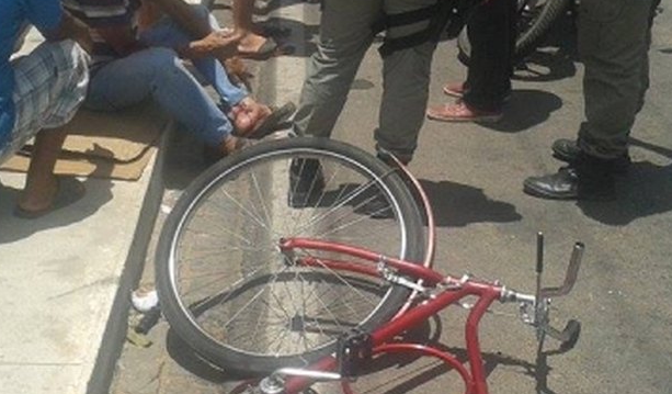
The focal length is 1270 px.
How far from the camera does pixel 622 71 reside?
5.26 meters

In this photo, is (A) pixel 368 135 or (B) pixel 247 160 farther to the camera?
(A) pixel 368 135

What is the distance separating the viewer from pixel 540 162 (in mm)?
5950

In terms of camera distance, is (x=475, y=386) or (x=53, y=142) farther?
(x=53, y=142)

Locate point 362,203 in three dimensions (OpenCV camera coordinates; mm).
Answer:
(89, 22, 4325)

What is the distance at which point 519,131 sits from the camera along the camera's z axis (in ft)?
20.8

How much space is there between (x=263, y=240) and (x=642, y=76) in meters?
1.96

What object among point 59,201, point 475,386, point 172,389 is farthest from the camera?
point 59,201

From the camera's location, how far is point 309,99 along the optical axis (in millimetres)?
4867

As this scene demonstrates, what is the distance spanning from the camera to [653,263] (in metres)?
4.97

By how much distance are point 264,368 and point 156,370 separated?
0.41 m

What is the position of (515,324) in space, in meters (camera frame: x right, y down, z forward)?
(0.63, 0.44, 4.44)

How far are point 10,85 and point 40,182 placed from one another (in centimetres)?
44

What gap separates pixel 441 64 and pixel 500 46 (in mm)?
1253

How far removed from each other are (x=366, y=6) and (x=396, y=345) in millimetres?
1699

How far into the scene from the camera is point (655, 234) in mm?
5231

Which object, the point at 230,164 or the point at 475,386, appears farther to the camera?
the point at 230,164

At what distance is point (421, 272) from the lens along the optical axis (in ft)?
12.0

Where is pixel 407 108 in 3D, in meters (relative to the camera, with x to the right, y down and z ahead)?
(0.27, -0.33, 4.81)

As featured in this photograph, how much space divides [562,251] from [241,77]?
1.90 m

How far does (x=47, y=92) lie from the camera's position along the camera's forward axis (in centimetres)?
450

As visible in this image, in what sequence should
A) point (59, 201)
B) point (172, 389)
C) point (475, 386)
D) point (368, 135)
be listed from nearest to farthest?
point (475, 386) < point (172, 389) < point (59, 201) < point (368, 135)

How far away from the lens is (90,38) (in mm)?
5071
